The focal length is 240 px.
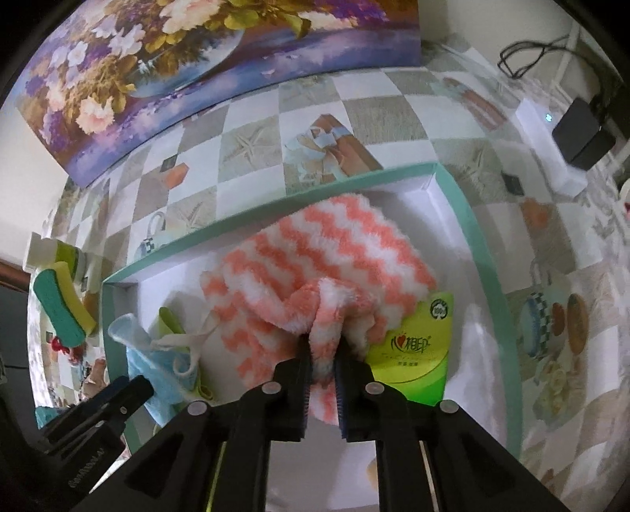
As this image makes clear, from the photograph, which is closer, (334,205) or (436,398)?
(436,398)

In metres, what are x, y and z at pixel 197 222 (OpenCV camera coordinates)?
(-0.104, -0.047, 0.185)

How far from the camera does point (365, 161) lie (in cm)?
16.7

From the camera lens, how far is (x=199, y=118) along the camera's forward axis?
0.225m

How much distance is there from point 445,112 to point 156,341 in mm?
300

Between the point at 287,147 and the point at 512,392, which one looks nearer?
the point at 512,392

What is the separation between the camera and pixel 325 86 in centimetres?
19.9

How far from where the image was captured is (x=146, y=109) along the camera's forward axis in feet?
0.657

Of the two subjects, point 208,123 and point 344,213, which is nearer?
point 344,213

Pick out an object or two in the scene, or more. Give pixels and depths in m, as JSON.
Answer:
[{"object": "pink-and-white striped fluffy cloth", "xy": [335, 252], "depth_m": 0.131}, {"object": "green-rimmed box", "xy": [488, 284], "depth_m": 0.117}, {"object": "green tissue pack", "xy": [414, 347], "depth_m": 0.113}]

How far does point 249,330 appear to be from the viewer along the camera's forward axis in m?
0.125

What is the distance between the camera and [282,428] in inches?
2.49

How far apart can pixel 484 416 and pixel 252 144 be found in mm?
285

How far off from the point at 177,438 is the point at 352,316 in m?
0.087

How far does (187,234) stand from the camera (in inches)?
5.71

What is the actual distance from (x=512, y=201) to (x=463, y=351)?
126 mm

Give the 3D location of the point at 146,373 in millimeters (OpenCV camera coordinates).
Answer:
(-117, 65, 124)

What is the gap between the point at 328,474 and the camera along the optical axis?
124mm
